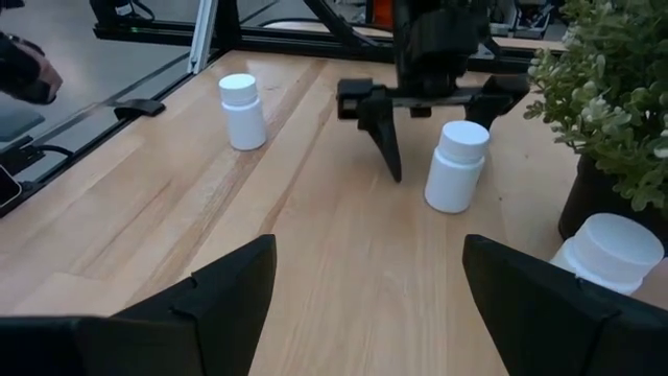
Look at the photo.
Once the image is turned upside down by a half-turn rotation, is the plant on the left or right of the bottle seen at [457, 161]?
left

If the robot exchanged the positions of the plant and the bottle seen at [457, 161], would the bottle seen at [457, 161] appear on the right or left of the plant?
right

